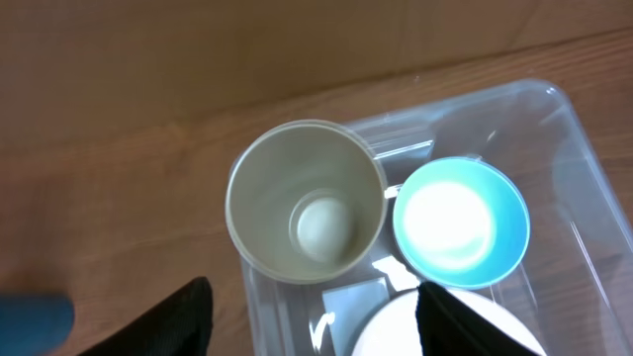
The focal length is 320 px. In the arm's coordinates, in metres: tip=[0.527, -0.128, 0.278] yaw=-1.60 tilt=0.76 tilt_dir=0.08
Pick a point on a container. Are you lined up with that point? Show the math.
Container: pixel (508, 124)
Going straight down, the gripper lands at: (342, 280)
Error right in the image ~ 0.153 m
Error up in the image ~ 0.135 m
Image right, in the arm's axes = (cos(yaw), sin(yaw)) = (cos(-1.60), sin(-1.60)) = (-0.029, -1.000)
Image up, in the arm's axes = (-sin(yaw), cos(yaw)) = (1.000, -0.029)
Move = error right * image right + error up * image up = 0.153 * (-0.029, -1.000) + 0.135 * (1.000, -0.029) = (0.131, -0.157) m
New position = tip + move = (0.527, -0.128) + (0.131, -0.157) = (0.658, -0.285) m
Length of the move = sqrt(0.131**2 + (-0.157)**2) = 0.204 m
Lined up (within 0.02 m)? 0.204 >= 0.02, so no
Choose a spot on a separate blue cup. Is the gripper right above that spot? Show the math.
Separate blue cup: pixel (460, 209)
Going straight down, the gripper lands at: (342, 280)
Error right in the image ~ 0.126 m
Error up in the image ~ 0.073 m
Image right, in the arm's axes = (cos(yaw), sin(yaw)) = (cos(-1.60), sin(-1.60)) = (-0.029, -1.000)
Image up, in the arm's axes = (-sin(yaw), cos(yaw)) = (1.000, -0.029)
Move = error right * image right + error up * image up = 0.126 * (-0.029, -1.000) + 0.073 * (1.000, -0.029) = (0.069, -0.128) m
New position = tip + move = (0.527, -0.128) + (0.069, -0.128) = (0.596, -0.256) m
Length of the move = sqrt(0.069**2 + (-0.128)**2) = 0.145 m
Lined up (within 0.02 m)? 0.145 >= 0.02, so no
